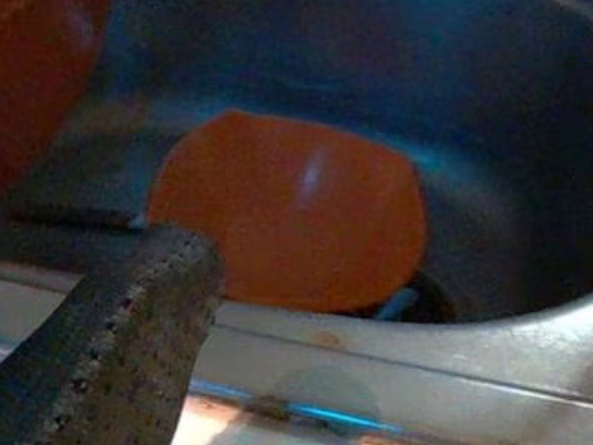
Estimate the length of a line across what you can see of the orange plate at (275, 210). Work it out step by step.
True span ≈ 18.9 cm
Opposite edges: (152, 190), (424, 236)
Span in pixels = √((424 − 152)² + (236 − 190)²) = 276 px
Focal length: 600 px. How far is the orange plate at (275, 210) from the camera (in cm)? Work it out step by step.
Distance from the camera = focal length × true span / span in pixels = 600 × 18.9 / 276 = 41.1 cm
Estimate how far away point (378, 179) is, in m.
0.46
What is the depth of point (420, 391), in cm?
14.1
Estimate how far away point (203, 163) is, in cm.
44.8
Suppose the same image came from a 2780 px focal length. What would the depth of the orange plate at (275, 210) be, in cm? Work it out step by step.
Distance from the camera = focal length × true span / span in pixels = 2780 × 18.9 / 276 = 190.4 cm
